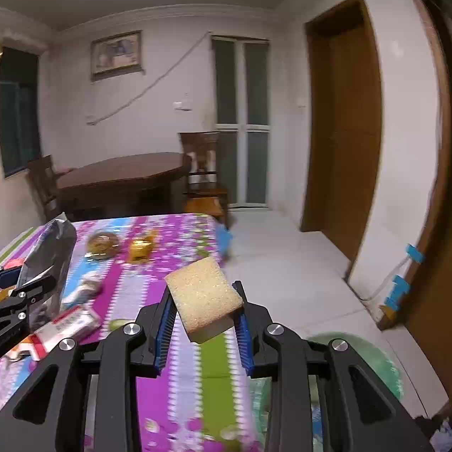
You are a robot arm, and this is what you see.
Operator: Across, is the sponge at (204, 295) bigger than 1.1 centimeters? Yes or no?
Robot: yes
Operator: I'd like the distance from the camera to the bench at (169, 399).
Robot: 21.8 centimeters
